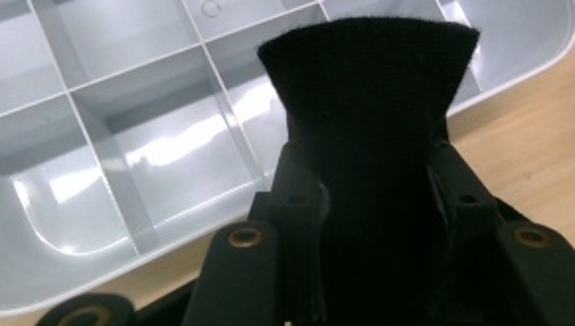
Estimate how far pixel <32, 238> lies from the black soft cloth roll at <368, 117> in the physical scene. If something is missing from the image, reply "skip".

About 21.3 centimetres, straight-line.

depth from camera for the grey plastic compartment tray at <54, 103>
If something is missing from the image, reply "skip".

That's 19.4 centimetres.

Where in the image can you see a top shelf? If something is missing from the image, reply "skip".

skip

